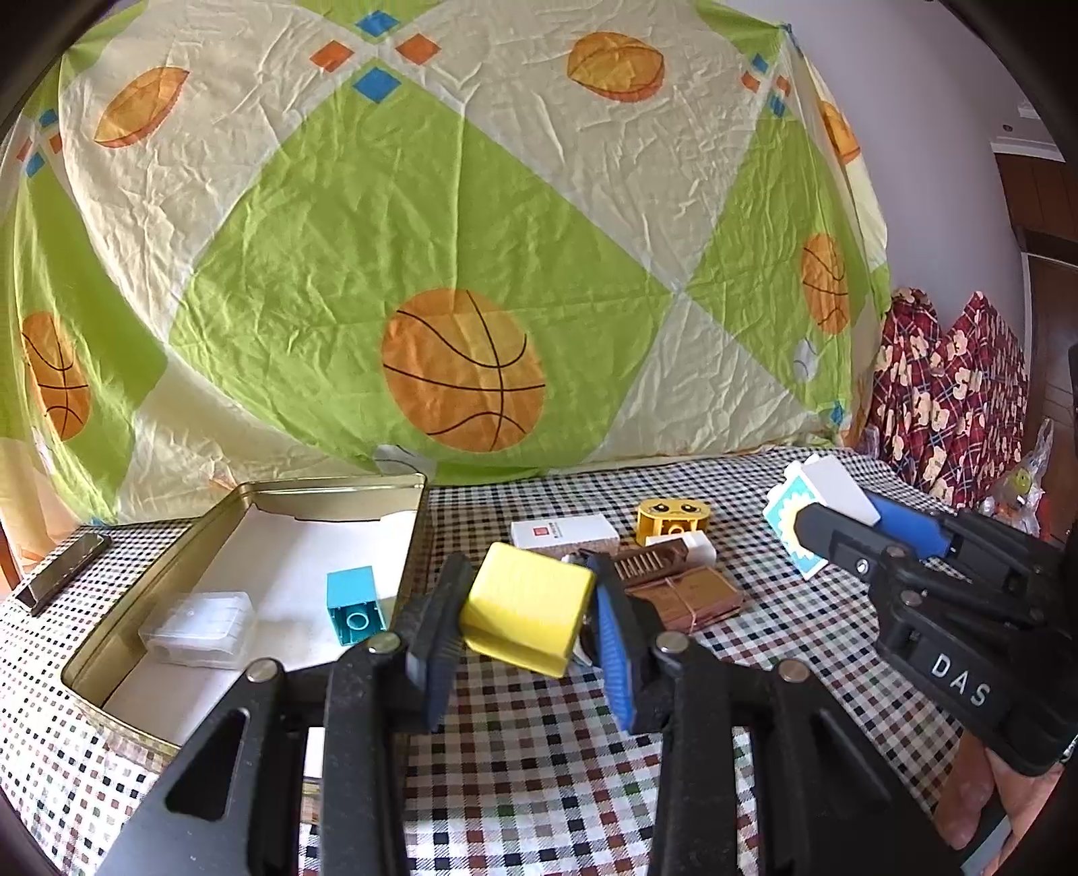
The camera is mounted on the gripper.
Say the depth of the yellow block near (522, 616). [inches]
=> 3.8 in
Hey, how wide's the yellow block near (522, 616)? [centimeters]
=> 2.9 cm
